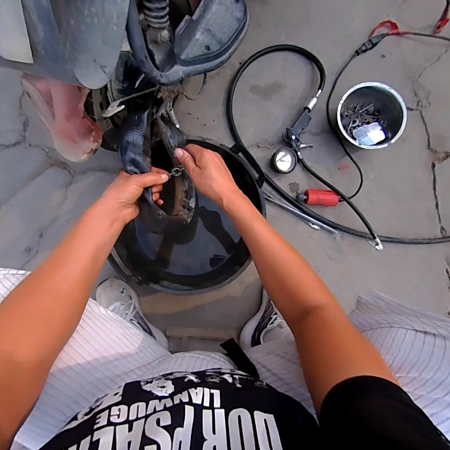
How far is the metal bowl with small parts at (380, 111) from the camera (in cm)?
70.2
